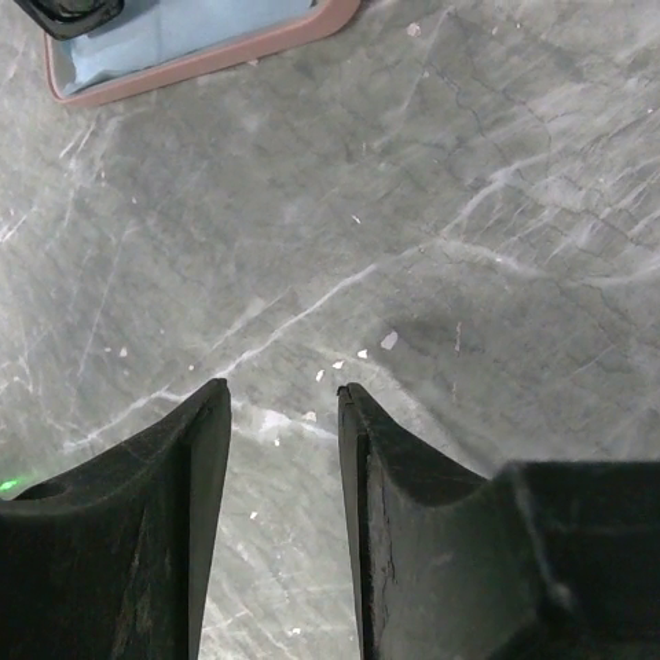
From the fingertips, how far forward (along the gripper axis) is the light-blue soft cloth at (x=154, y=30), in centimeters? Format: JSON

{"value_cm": 14.8}

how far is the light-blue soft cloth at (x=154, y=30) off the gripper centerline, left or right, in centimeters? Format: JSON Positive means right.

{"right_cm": -5.8}

